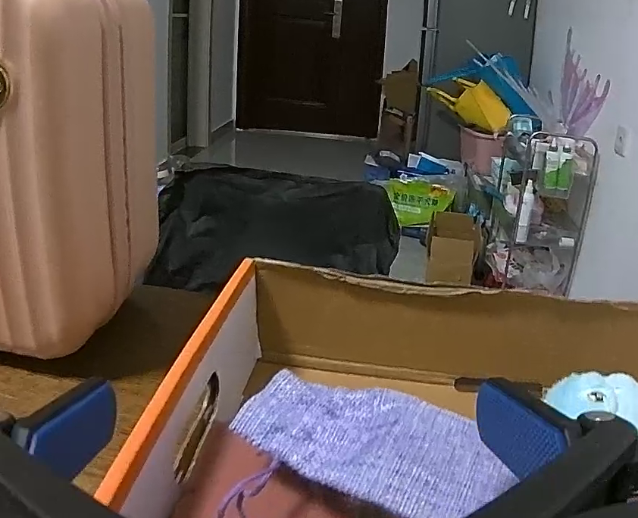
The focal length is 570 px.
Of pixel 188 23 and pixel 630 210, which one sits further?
pixel 188 23

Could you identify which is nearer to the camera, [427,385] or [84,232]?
[84,232]

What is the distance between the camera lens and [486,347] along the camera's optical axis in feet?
1.091

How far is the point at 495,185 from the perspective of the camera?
2.146m

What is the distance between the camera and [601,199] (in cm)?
166.4

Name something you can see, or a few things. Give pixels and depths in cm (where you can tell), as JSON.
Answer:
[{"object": "brownish-pink fabric", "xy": [271, 503], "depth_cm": 20.8}, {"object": "pale blue fluffy ball", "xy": [601, 397]}, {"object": "cardboard box", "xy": [491, 326], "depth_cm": 32.7}, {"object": "lilac knitted cloth", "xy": [370, 439], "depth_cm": 19.7}, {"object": "wooden table", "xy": [14, 382], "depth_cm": 30.6}]

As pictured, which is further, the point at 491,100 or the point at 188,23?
the point at 188,23

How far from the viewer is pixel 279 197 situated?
1.106 metres

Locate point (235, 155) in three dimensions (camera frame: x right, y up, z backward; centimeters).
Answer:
(-58.1, 71.9, -387.9)

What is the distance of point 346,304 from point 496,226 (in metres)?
1.818

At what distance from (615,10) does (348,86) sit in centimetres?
304.6

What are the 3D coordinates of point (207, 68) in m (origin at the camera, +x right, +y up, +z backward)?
(-0.763, 1.318, -3.722)

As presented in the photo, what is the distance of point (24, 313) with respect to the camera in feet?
0.970

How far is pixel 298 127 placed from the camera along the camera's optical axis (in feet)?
15.141

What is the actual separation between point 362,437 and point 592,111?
191.6cm

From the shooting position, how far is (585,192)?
1.749 meters

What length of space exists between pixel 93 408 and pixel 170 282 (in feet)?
3.352

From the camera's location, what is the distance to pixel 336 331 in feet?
1.122
